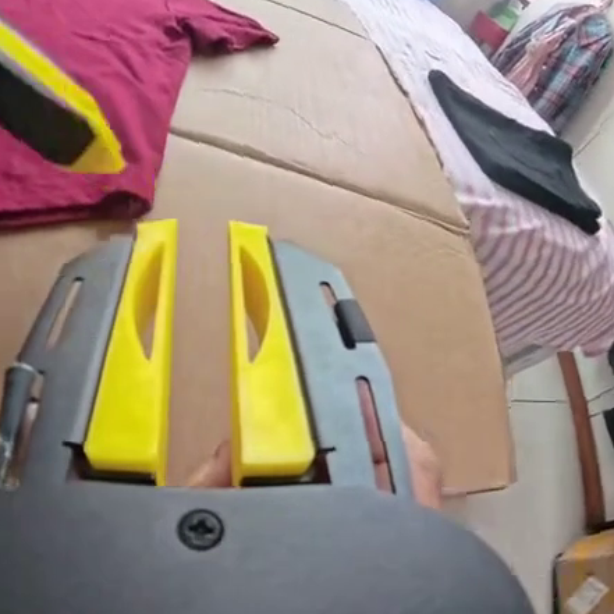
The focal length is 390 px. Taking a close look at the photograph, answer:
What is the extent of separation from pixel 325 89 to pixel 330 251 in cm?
32.7

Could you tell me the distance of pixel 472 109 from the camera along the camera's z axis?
0.887 meters

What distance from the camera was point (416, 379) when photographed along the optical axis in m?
0.360

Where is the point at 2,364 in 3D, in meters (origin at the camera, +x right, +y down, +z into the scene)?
(-0.188, 0.046, 0.199)

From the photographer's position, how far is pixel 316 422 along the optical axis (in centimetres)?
7.3

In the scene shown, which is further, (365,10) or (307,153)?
(365,10)

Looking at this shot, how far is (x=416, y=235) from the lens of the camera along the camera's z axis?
0.460m

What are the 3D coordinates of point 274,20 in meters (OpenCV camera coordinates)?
(-0.034, -0.557, 0.639)

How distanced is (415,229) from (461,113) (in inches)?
22.48

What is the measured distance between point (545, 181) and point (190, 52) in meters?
0.805

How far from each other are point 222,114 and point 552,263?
0.725 meters

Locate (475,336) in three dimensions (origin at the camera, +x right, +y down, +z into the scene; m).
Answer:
(0.188, 0.037, 0.430)

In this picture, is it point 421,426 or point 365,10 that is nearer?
point 421,426

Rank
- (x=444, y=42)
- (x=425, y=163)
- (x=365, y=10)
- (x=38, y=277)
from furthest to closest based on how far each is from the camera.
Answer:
(x=444, y=42), (x=365, y=10), (x=425, y=163), (x=38, y=277)

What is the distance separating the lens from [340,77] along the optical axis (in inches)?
23.92

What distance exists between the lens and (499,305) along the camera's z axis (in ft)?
2.663

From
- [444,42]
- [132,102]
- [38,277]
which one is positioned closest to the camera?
[38,277]

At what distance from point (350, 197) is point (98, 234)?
27.8cm

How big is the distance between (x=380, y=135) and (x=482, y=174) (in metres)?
0.286

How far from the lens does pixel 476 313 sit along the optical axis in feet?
1.475

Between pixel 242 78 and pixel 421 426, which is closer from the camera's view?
pixel 421 426

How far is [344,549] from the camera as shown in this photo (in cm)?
5.2

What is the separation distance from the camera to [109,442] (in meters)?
0.061
